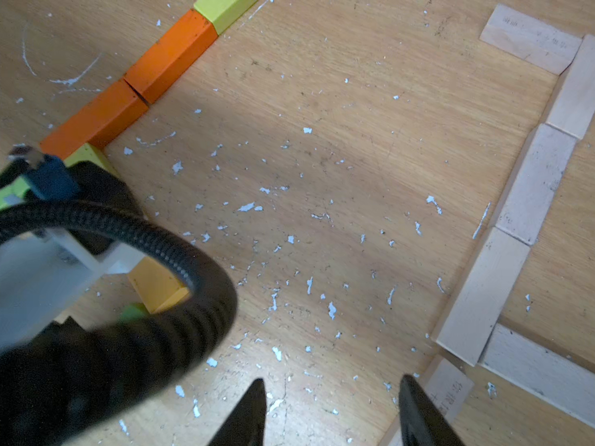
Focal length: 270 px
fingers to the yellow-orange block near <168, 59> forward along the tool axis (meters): 0.220
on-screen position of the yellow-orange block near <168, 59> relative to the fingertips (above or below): above
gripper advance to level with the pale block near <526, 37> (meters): 0.215
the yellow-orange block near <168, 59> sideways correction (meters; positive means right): -0.143
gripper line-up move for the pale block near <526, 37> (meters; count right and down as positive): (0.169, -0.129)
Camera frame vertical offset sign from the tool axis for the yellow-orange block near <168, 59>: up
